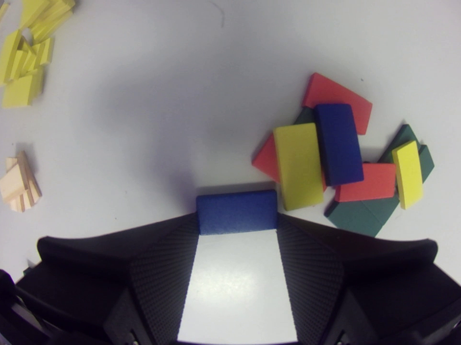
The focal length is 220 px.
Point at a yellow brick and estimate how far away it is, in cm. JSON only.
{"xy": [298, 165], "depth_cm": 10.5}
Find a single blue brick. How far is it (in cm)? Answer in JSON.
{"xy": [236, 211], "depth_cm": 13.6}
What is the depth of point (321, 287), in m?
0.07
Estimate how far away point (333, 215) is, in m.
0.12
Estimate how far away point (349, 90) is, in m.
0.11
